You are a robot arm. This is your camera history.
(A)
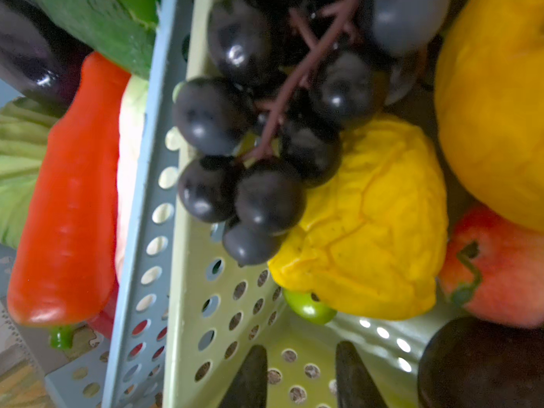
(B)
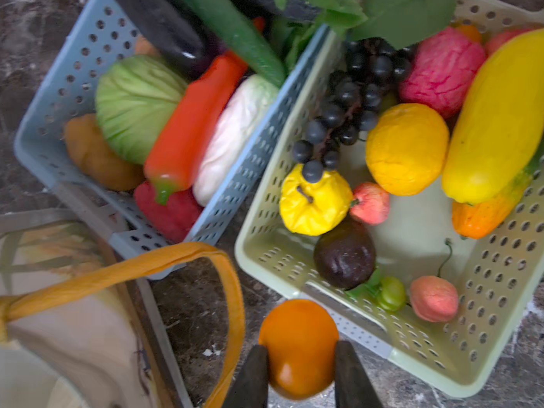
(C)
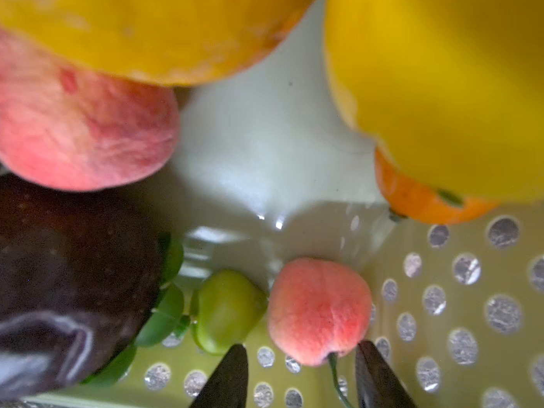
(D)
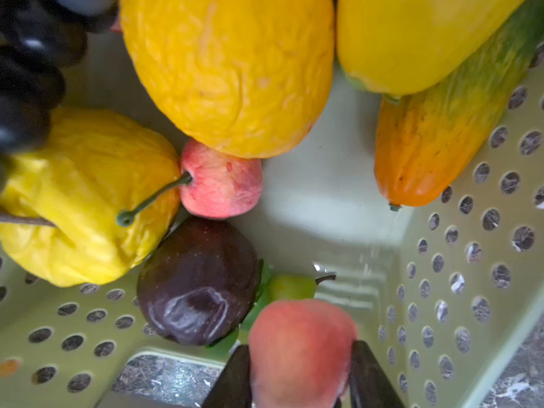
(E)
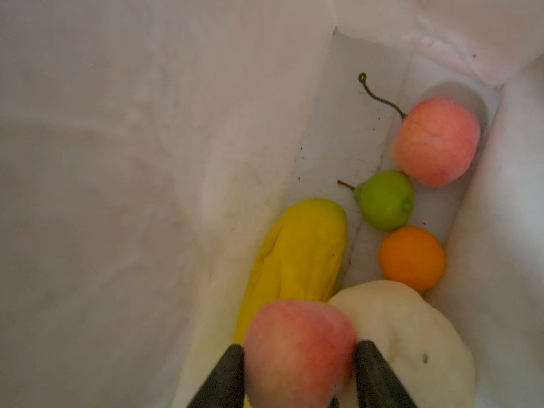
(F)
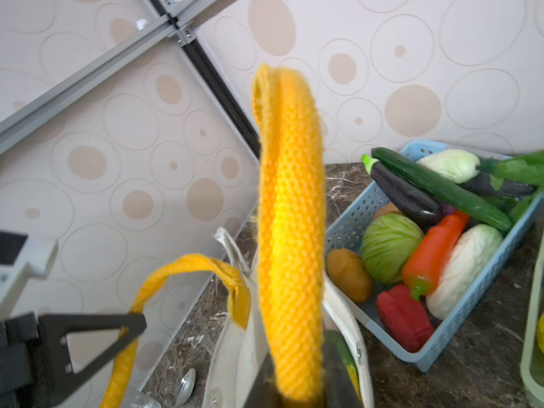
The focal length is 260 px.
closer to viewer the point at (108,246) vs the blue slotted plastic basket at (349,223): blue slotted plastic basket at (349,223)
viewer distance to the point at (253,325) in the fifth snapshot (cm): 8.9
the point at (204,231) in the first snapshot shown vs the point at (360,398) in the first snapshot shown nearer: point at (360,398) in the first snapshot shown
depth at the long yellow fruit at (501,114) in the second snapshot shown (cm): 16.4
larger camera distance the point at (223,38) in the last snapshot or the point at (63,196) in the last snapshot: point at (223,38) in the last snapshot
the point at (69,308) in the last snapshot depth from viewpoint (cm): 51.6
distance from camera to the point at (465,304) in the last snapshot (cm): 25.9
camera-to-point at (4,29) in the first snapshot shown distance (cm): 13.7
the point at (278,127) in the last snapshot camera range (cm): 7.0
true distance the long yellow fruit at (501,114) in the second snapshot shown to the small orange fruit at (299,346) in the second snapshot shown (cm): 19.9
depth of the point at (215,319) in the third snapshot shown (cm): 10.6
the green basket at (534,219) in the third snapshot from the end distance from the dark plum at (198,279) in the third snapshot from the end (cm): 12.4
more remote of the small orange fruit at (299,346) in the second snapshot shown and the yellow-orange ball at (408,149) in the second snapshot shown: yellow-orange ball
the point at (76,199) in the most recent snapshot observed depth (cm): 51.9
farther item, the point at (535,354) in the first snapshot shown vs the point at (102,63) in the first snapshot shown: point at (102,63) in the first snapshot shown
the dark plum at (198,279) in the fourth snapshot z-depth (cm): 11.8
